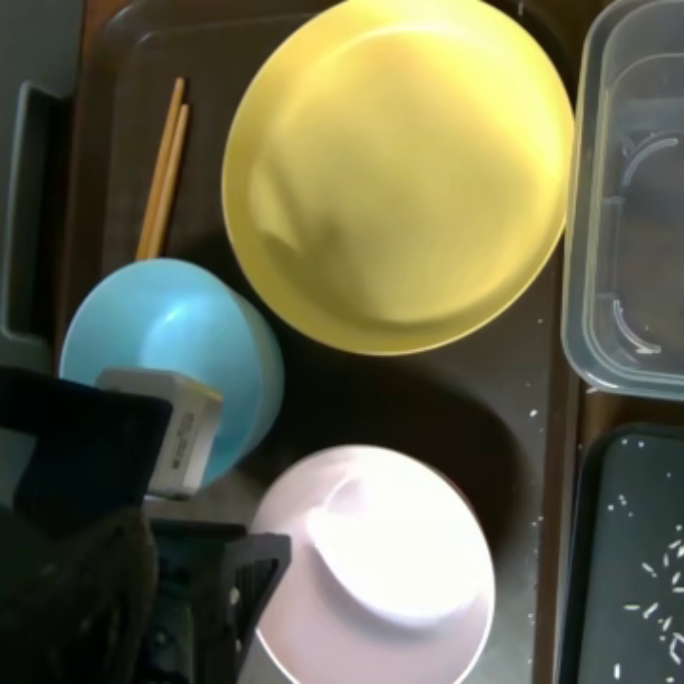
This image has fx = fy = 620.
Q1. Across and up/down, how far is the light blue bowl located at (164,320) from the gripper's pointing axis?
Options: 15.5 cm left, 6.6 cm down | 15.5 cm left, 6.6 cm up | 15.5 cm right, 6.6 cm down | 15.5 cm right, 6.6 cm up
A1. 15.5 cm left, 6.6 cm down

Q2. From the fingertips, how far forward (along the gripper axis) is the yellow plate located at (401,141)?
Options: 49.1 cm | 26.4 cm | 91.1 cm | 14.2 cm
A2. 26.4 cm

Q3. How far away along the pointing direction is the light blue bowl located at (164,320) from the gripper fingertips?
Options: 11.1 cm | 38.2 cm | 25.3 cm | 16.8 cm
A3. 25.3 cm

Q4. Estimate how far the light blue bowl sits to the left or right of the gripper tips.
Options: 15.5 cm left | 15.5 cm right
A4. 15.5 cm left

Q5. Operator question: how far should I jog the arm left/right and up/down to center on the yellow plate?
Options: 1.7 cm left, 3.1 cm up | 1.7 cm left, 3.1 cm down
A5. 1.7 cm left, 3.1 cm up

